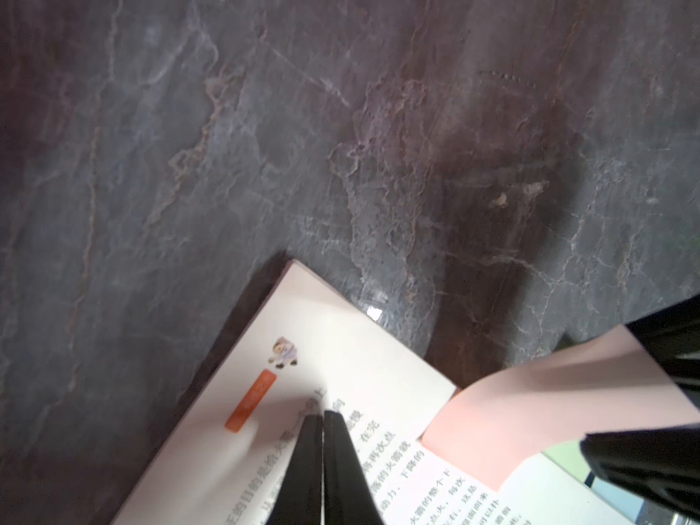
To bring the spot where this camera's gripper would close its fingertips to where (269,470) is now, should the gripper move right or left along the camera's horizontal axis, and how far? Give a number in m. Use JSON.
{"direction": "left", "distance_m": 0.019}

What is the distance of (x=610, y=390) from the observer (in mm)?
97

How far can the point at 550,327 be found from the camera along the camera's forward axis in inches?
5.85

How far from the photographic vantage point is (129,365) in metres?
0.082

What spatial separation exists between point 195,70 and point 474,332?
13.6 centimetres

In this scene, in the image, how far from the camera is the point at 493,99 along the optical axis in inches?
4.86

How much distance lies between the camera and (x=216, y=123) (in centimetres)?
8.5

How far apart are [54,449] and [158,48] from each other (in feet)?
0.362

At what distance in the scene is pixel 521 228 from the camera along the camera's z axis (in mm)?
136

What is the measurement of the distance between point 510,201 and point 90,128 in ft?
0.492

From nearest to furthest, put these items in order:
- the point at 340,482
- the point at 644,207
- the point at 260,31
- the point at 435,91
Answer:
the point at 340,482, the point at 260,31, the point at 435,91, the point at 644,207

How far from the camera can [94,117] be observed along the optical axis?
0.240 ft

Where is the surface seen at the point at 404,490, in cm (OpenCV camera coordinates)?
(2.1, 8.3, 11.7)

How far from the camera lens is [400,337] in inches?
4.61

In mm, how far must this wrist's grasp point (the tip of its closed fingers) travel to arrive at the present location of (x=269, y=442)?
20

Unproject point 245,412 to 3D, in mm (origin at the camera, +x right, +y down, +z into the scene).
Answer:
(-34, 46, 93)

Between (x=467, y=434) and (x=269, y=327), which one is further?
(x=467, y=434)

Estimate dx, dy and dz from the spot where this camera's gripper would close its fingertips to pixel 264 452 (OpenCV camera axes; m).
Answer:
(-0.020, 0.010, 0.001)

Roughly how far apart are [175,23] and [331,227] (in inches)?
2.82

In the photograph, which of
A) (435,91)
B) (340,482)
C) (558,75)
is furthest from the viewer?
(558,75)

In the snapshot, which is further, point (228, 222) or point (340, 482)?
point (228, 222)

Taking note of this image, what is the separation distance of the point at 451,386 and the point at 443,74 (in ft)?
0.370

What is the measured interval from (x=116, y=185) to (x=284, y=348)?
6.6 cm

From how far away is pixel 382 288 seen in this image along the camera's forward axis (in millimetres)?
112

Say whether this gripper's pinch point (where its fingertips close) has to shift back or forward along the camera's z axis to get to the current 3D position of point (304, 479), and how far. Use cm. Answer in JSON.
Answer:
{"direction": "back", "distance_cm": 2.9}

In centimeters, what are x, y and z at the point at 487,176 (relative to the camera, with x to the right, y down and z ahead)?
(5.6, -3.3, 12.6)

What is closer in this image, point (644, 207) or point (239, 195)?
point (239, 195)
